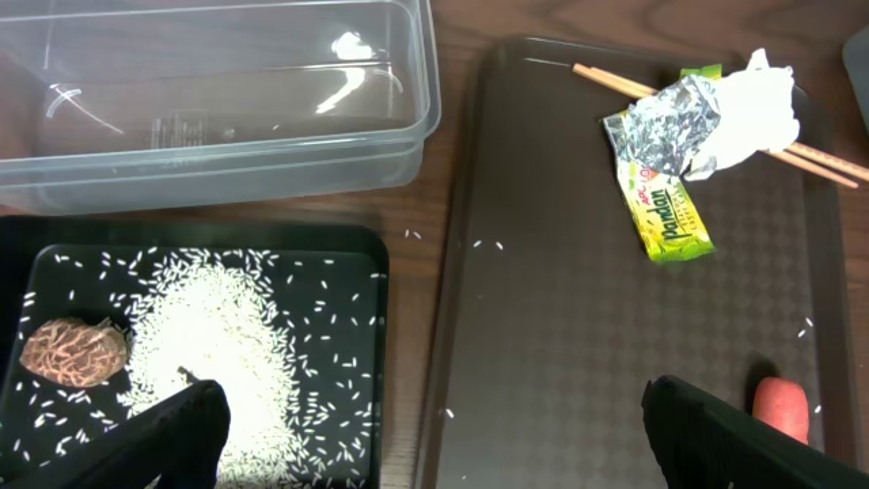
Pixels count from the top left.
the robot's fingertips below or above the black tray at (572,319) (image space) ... below
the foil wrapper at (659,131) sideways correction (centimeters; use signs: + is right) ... +16.7
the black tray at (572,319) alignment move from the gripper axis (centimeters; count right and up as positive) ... [+9.9, -12.0]
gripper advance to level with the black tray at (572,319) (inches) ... 7.8
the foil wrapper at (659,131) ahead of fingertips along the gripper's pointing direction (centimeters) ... 26.6
